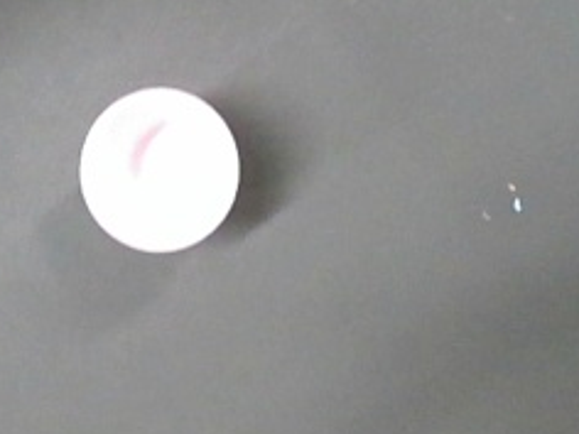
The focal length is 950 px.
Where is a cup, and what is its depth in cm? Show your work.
Pixel: (158, 170)
Edges: (159, 87), (159, 253)
Apparent size = 253 - 87 = 166 px
Physical size: about 8.0 cm
Distance from the camera = focal length * physical size / apparent size = 950 * 8.0 / 166 = 45.8 cm
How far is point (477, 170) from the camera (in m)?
0.545
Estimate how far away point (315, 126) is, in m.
0.537
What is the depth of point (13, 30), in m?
0.522
